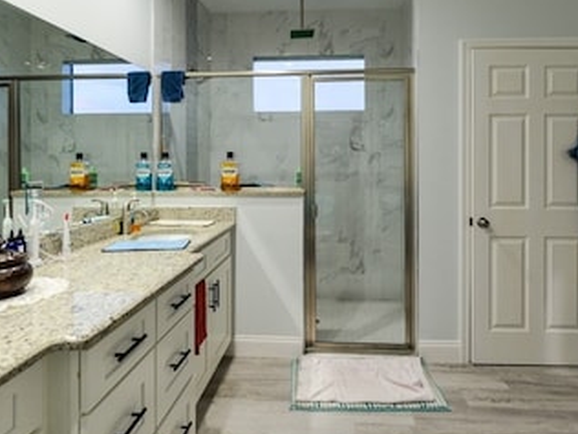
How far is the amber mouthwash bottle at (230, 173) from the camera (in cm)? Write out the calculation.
Opposite edges: (230, 151), (230, 191)
Physical size ≈ 28.9 cm
Size in pixels = 191 - 151 = 40 px
Focal length ≈ 440 px
Depth = focal length × physical size / size in pixels = 440 × 28.9 / 40 = 317.9 cm
